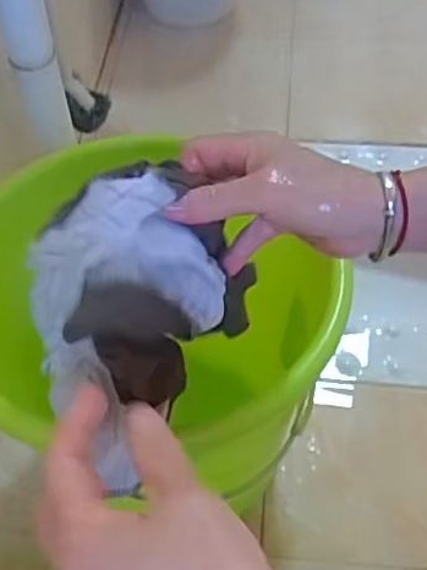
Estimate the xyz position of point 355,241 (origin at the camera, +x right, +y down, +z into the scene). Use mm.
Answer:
(80, -24, 390)

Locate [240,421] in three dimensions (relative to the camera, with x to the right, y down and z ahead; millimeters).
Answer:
(18, 91, 461)

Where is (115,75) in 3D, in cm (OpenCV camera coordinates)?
(-17.8, -38.1, 126.6)

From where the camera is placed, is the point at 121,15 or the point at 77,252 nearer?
the point at 77,252

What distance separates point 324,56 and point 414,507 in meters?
0.753

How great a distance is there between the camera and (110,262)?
38.5cm

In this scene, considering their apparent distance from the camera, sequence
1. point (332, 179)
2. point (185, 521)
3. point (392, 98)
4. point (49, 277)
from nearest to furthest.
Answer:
1. point (185, 521)
2. point (332, 179)
3. point (49, 277)
4. point (392, 98)

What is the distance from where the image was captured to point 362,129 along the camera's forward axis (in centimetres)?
114.9

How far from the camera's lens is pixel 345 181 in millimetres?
370

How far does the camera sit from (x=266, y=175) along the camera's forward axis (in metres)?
0.379

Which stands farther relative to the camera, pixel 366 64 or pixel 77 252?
pixel 366 64

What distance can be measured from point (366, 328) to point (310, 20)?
611 millimetres

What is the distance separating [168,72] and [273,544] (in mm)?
852

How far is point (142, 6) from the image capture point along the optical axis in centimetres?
119.0

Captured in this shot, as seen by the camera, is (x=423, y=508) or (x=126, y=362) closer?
(x=126, y=362)

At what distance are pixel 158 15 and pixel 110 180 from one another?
906 mm

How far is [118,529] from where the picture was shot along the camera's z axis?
0.246 meters

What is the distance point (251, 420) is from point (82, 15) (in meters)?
0.937

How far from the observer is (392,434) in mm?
770

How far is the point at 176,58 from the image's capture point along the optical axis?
1221mm

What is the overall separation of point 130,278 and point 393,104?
921 mm

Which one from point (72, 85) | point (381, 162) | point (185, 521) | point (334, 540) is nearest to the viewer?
point (185, 521)

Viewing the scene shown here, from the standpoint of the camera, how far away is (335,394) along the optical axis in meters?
0.790
